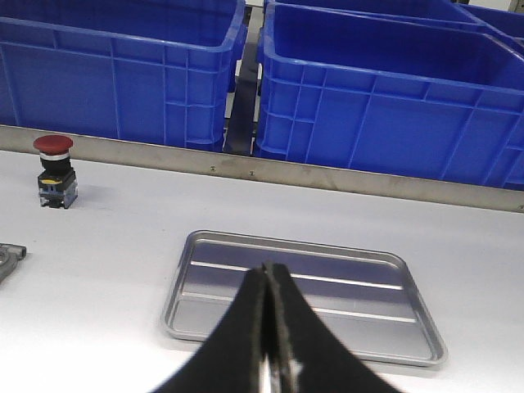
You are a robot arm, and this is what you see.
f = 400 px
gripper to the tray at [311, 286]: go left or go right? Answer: right
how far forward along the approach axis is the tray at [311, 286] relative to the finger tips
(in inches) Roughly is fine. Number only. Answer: 9
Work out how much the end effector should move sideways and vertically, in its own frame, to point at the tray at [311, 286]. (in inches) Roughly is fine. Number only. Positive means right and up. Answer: (2, -6)
